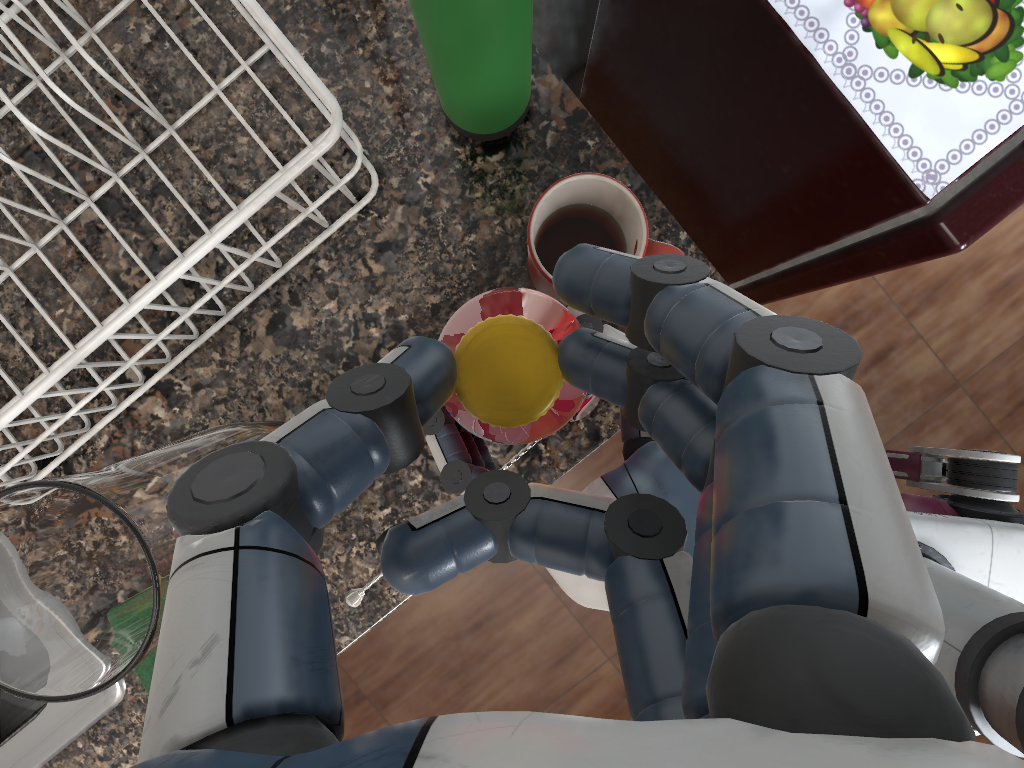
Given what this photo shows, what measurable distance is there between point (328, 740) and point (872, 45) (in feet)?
2.309

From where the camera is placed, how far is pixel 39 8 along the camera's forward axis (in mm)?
419

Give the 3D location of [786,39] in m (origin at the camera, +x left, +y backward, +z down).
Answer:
(-0.286, -0.507, -0.359)

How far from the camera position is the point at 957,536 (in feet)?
2.510

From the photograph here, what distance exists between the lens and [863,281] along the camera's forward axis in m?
1.299

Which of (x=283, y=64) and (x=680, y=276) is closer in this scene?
(x=680, y=276)

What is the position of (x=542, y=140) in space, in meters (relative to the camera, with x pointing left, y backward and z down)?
(-0.026, -0.413, -0.206)

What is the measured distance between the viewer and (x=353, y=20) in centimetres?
41.3

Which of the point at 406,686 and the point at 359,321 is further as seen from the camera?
the point at 406,686

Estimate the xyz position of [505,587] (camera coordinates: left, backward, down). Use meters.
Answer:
(0.018, -1.348, 0.563)

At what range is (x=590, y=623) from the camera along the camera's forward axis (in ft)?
4.415

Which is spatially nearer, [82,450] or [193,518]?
[193,518]

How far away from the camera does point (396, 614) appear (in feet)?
4.456

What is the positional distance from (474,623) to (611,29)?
137.5 centimetres

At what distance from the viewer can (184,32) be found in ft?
1.368

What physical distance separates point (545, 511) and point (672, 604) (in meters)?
0.032

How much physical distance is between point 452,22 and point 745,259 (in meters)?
0.746

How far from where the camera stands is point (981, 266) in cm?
129.0

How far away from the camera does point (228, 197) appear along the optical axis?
398 mm

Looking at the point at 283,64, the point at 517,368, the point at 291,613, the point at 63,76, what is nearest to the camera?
the point at 291,613

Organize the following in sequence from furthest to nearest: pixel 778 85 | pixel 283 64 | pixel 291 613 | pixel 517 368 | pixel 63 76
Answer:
pixel 778 85
pixel 63 76
pixel 283 64
pixel 517 368
pixel 291 613

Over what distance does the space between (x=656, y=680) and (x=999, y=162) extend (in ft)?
2.317

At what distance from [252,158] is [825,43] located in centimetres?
56.9
